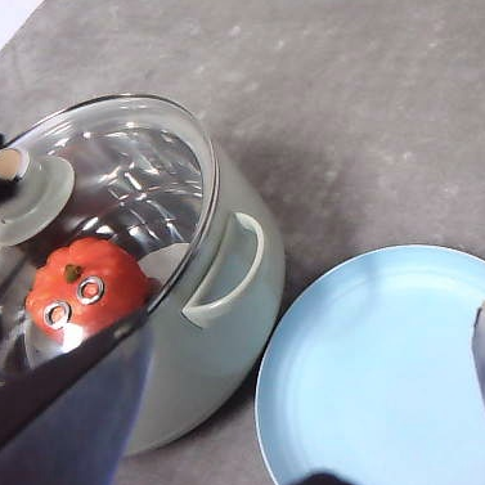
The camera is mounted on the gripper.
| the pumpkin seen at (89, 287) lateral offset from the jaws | left: 0.14 meters |
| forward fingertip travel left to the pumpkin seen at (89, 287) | 0.22 meters |
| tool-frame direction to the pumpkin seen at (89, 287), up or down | down |
